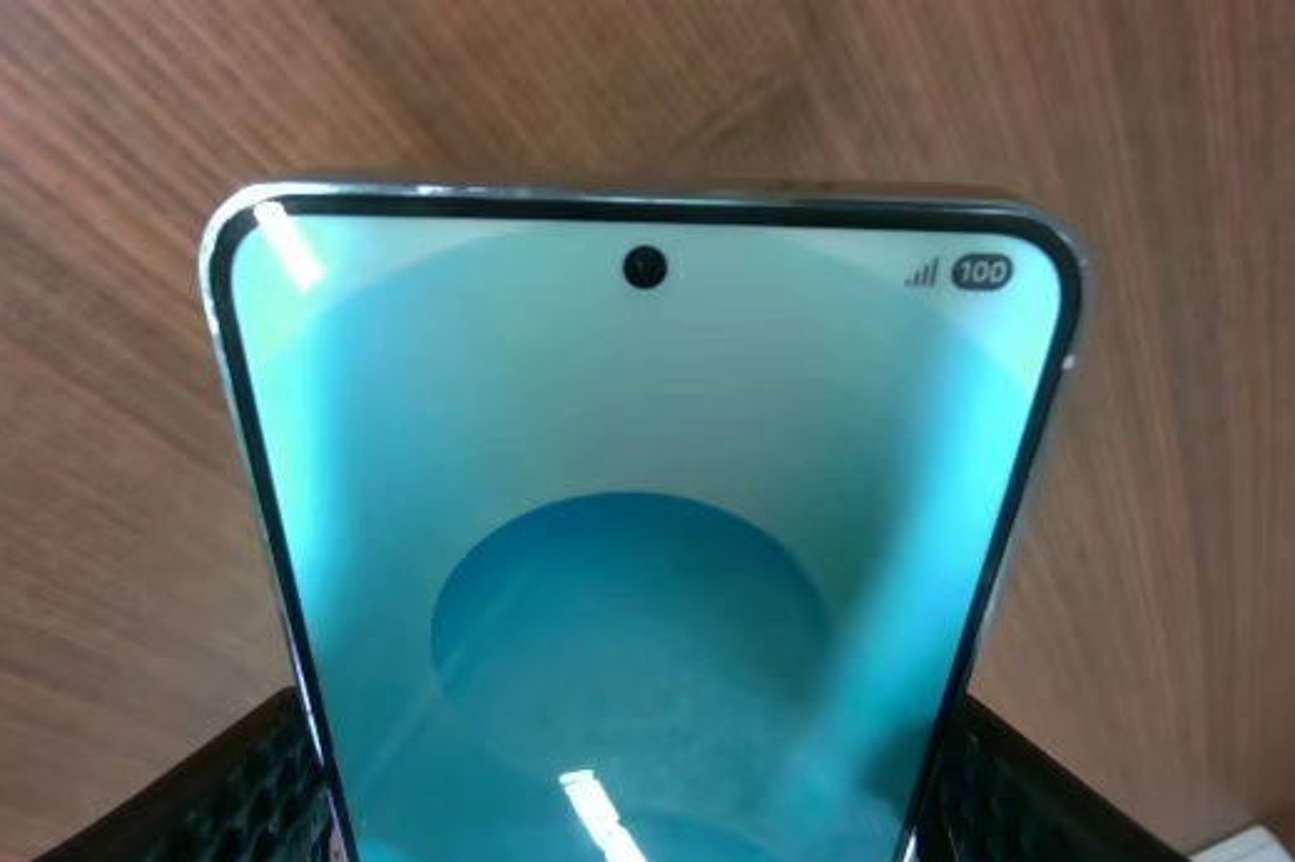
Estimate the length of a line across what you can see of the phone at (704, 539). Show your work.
True size ≈ 6.8 cm
Endpoints: (265, 539), (1007, 539)
Apparent size = 1007 − 265 = 742 px
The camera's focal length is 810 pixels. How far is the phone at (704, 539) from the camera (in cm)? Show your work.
Depth = focal length × true size ÷ apparent size = 810 × 6.8 ÷ 742 = 7.4 cm
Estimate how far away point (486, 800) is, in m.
0.090
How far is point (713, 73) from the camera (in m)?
0.121
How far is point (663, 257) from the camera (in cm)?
6.2
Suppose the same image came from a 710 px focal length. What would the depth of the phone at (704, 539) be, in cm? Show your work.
Depth = focal length × true size ÷ apparent size = 710 × 6.8 ÷ 742 = 6.5 cm
